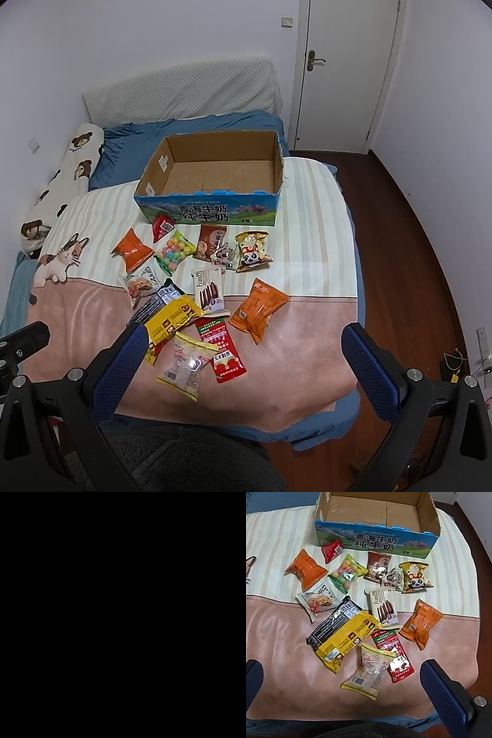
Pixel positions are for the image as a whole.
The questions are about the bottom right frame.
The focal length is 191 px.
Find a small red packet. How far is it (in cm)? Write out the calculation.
Pixel: (331, 550)
Edges: (323, 555), (342, 547)
Span in the image = sqrt((342 - 323)^2 + (555 - 547)^2) = 21 px
Actual span: about 5.6 cm
Depth = focal length * actual span / span in the image = 191 * 5.6 / 21 = 50.9 cm
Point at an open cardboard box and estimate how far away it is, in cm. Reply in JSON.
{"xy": [371, 541], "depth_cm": 46.7}
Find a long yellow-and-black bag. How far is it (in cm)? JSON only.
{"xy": [343, 633], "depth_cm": 43.9}
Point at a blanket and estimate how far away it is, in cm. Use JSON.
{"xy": [254, 642], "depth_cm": 43.1}
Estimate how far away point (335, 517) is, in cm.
53.4
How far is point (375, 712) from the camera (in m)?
0.411
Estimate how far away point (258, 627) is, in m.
0.440
